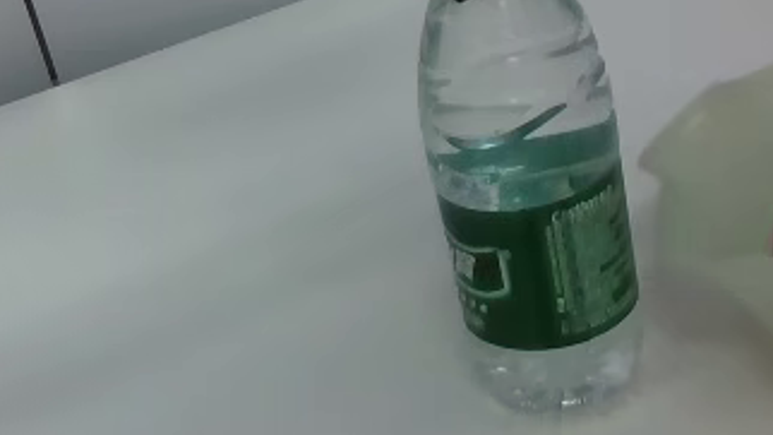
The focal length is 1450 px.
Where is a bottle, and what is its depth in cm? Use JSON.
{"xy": [517, 118], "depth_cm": 44.4}
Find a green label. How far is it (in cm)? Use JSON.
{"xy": [543, 275], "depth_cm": 46.4}
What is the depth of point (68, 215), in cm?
72.2
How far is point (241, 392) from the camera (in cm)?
54.7
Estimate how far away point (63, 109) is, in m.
0.847
